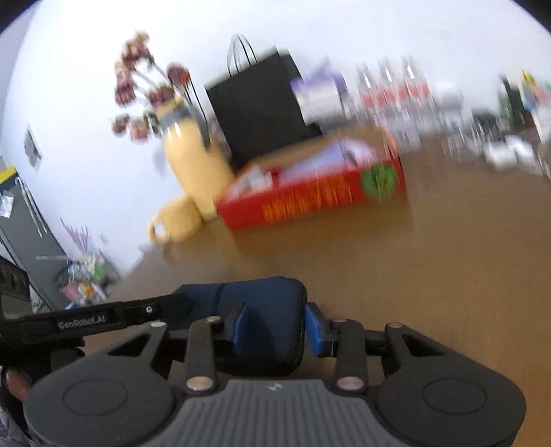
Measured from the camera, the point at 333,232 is 34 centimetres away.
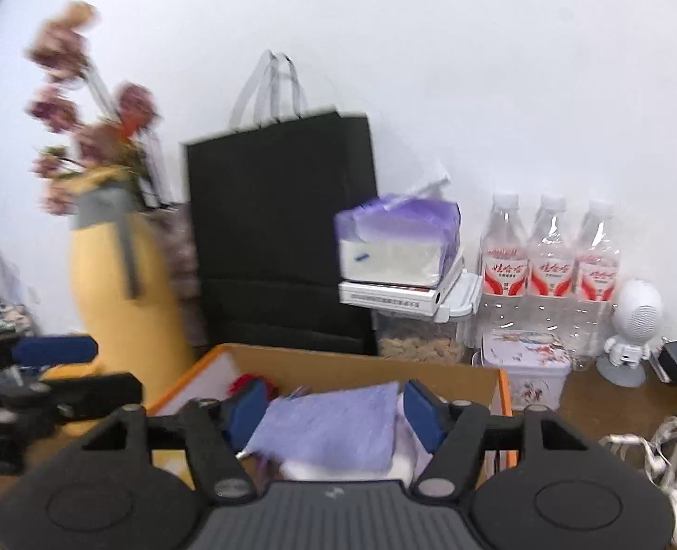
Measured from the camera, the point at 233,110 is 48 centimetres away.
